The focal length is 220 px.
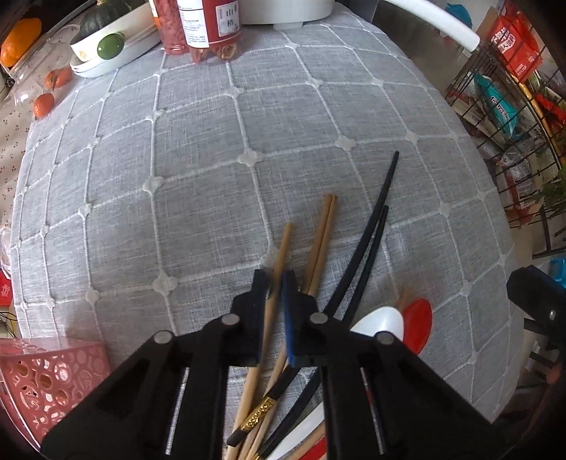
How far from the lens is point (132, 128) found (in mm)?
149

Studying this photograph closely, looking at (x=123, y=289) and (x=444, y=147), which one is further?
(x=444, y=147)

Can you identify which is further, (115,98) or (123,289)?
(115,98)

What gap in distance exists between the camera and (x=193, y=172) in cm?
14.0

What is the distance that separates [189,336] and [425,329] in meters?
0.138

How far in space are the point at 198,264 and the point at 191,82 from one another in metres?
0.166

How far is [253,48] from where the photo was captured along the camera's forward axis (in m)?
0.179

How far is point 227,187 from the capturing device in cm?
13.8

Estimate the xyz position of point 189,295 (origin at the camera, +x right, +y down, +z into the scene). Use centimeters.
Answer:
(-5.1, 4.4, 12.0)

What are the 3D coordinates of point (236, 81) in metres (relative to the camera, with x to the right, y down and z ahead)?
(-0.033, -0.126, 0.164)

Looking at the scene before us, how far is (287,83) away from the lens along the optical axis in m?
0.165

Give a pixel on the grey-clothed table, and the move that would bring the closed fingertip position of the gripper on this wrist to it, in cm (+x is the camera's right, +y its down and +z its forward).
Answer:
[198,170], offset (-5.1, -7.1, 1.0)

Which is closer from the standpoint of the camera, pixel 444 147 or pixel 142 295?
pixel 142 295

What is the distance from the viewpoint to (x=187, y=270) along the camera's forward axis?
124 millimetres

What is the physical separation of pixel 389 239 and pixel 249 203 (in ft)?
0.315

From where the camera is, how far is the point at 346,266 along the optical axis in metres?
0.127

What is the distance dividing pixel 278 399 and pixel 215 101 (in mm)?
224

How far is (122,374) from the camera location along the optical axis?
0.143ft

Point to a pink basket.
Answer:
[46,381]

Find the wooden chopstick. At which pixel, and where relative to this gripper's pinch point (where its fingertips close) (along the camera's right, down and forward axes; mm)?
(280,254), offset (4, -16, -2)
